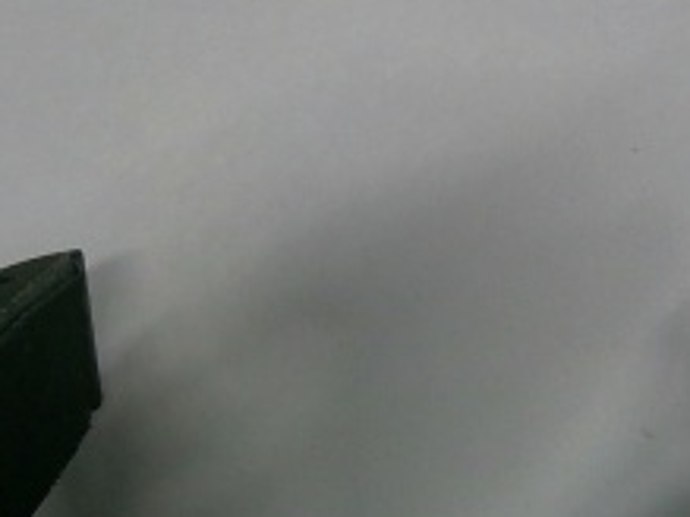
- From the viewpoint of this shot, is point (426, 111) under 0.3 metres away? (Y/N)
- Y
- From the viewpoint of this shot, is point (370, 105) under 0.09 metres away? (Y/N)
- N
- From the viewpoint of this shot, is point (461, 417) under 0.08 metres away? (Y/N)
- N
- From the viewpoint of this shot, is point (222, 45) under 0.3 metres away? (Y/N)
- Y
